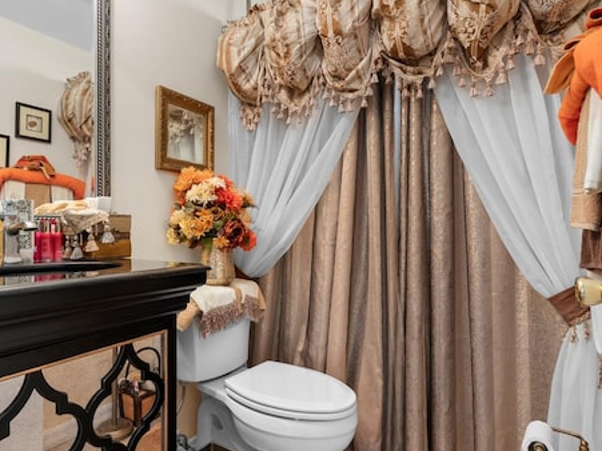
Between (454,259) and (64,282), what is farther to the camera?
(454,259)

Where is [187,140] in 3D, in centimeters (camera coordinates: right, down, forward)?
(-56, -41, 196)

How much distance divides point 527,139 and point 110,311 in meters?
1.50

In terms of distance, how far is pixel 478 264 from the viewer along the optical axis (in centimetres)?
170

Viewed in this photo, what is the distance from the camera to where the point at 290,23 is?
72.4 inches

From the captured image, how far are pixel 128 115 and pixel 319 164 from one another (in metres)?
0.87

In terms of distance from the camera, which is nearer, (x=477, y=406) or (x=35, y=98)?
(x=35, y=98)

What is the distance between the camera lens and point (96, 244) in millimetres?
1365

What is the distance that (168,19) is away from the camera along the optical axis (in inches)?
73.5

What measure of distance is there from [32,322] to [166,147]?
47.2 inches

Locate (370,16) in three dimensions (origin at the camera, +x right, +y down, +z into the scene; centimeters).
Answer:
(27, -84, 172)

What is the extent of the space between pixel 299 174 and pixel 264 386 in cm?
97

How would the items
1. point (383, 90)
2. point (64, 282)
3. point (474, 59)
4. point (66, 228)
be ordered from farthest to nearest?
point (383, 90), point (474, 59), point (66, 228), point (64, 282)

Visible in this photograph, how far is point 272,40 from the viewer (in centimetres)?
189

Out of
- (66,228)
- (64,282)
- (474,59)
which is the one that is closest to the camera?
(64,282)

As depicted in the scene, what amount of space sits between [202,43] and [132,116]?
625 millimetres

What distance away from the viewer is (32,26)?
1351mm

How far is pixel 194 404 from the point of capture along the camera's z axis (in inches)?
77.5

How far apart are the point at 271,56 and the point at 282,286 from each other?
1.12 meters

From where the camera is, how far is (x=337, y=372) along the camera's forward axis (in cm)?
188

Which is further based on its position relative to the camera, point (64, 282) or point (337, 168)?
point (337, 168)

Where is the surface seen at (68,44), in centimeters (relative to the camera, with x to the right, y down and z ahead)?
(-87, -67, 146)

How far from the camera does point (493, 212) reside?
5.38 feet
